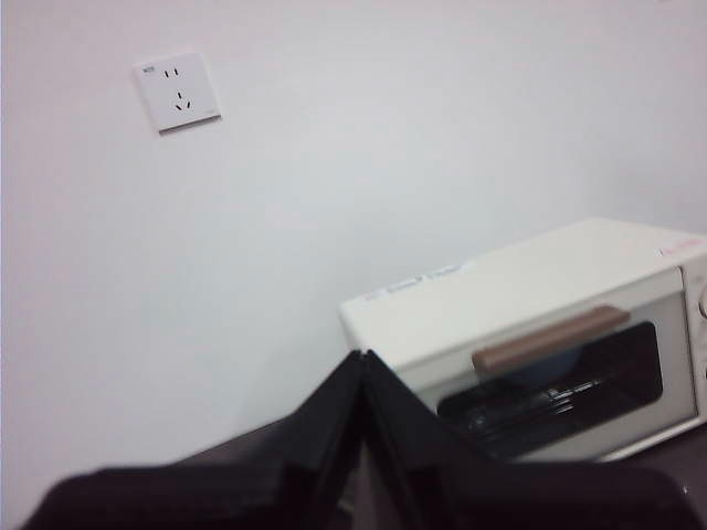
Quick sanity check: point column 308, row 329 more than 320 mm out from the camera? Answer yes or no.
yes
Q: distance between point column 313, row 353 and point column 157, row 253? Roughly is fine.
Roughly 266 mm in a straight line.
How far off is point column 313, row 86 from whoever took this picture? Roughly is fine.
674 mm, roughly.
Is it point column 86, row 246 or point column 313, row 353 that's farther from the camera?
Point column 313, row 353, I'd say.
How much is the distance from point column 423, row 117 to point column 308, row 329? Roughly is fine.
approx 352 mm
Less than 900 mm from the camera: is that where point column 157, row 253 is? Answer yes or no.
yes
